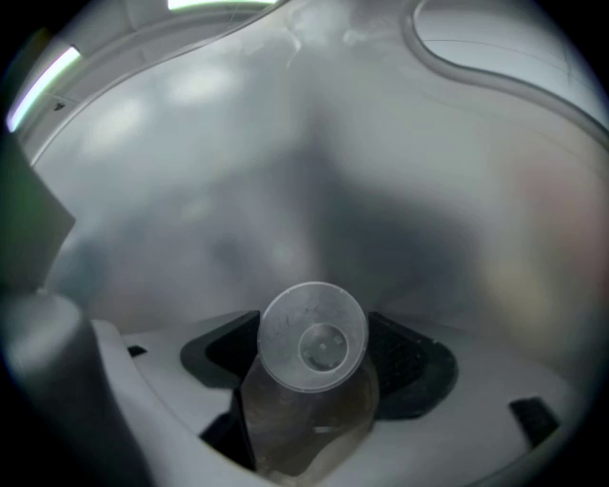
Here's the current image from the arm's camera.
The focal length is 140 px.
**Question:** Depth of the spot at pixel [327, 109] from the viewer? Measure in centimeters.
**Answer:** 24.7 centimetres, roughly.

